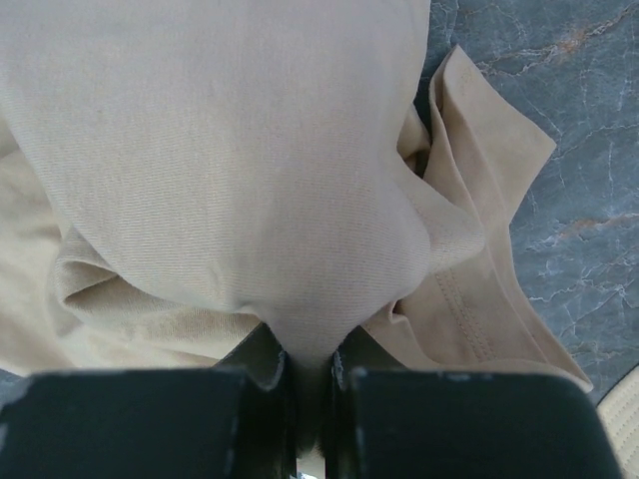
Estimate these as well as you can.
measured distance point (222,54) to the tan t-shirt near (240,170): 3 cm
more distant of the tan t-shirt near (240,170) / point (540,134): point (540,134)
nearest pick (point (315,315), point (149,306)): point (315,315)
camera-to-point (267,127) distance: 10 cm
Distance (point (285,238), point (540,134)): 17 cm
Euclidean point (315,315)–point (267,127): 5 cm
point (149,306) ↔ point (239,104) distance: 8 cm
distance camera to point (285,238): 9 cm
